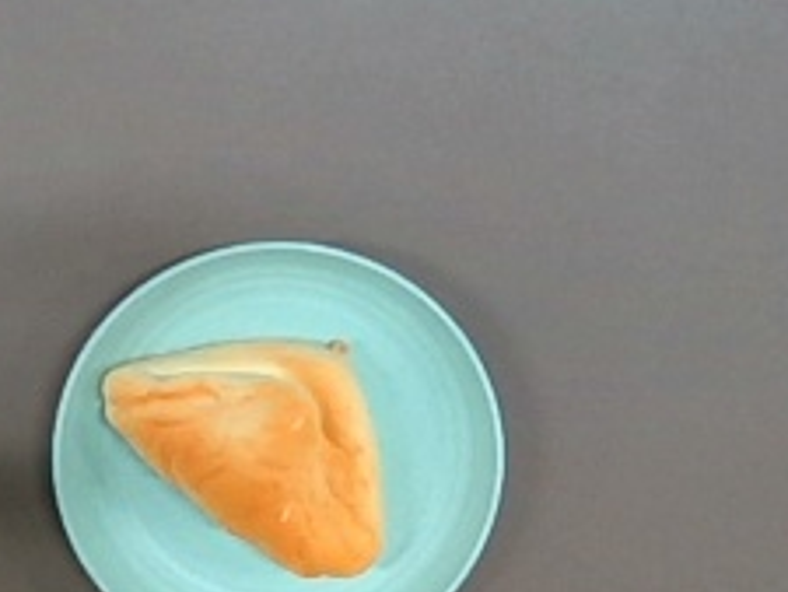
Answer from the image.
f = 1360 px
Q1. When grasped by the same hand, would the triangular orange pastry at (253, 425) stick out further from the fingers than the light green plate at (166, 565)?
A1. No.

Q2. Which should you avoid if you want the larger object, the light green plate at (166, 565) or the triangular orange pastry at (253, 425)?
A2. The triangular orange pastry.

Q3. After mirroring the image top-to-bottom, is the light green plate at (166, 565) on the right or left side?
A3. Left.

